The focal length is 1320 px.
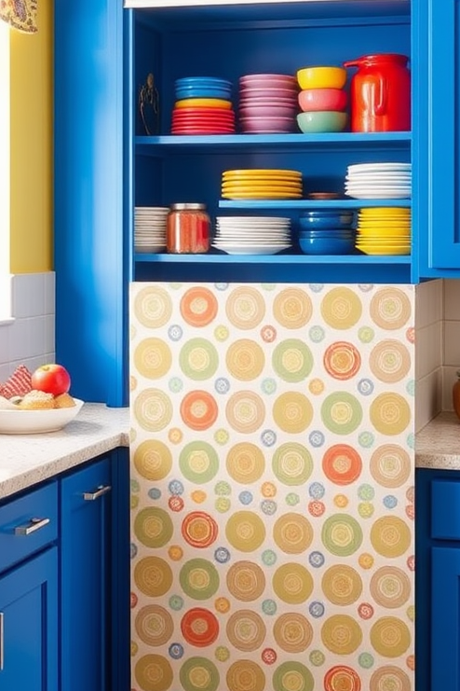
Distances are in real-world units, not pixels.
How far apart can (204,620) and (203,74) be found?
1755mm

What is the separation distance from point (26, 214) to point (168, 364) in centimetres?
81

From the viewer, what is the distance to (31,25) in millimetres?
3733

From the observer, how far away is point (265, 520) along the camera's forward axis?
3299 millimetres

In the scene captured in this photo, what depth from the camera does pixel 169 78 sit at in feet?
13.8

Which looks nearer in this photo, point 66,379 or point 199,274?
point 66,379

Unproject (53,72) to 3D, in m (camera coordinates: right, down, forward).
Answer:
(-0.54, -0.83, 3.99)

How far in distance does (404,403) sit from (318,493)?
31 centimetres

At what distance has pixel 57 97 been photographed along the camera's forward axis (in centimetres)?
398

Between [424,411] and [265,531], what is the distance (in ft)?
2.18

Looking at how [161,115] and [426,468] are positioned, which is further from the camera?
[161,115]

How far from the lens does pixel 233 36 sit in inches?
163

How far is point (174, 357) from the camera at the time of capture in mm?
3340

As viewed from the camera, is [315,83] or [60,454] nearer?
[60,454]

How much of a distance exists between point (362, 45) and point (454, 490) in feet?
4.77

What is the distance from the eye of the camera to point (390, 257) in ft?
12.1

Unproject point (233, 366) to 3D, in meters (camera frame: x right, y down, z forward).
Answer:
(0.01, 0.05, 3.30)

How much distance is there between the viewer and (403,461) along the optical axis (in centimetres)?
320

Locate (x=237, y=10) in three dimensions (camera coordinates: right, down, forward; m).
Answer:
(0.02, -0.99, 3.86)

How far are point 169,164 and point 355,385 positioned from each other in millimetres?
1316

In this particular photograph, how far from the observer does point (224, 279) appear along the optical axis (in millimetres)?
4182
